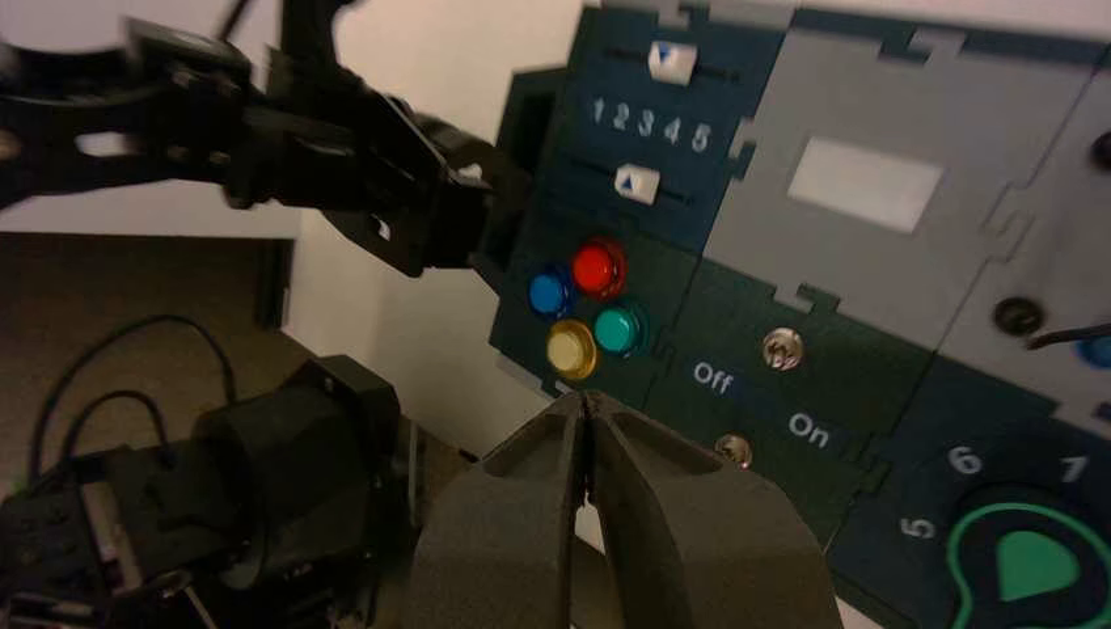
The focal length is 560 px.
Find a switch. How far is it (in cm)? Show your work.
Location: (672, 58)
Opposite edges: (649, 58), (693, 66)
Span in the image = √((693 − 649)² + (66 − 58)²) = 45 px
Physical span ≈ 2.2 cm
Distance from the camera = focal length × physical span / span in the image = 560 × 2.2 / 45 = 27.4 cm
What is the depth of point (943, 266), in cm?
20.7
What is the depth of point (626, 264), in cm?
28.9
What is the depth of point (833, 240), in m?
0.229
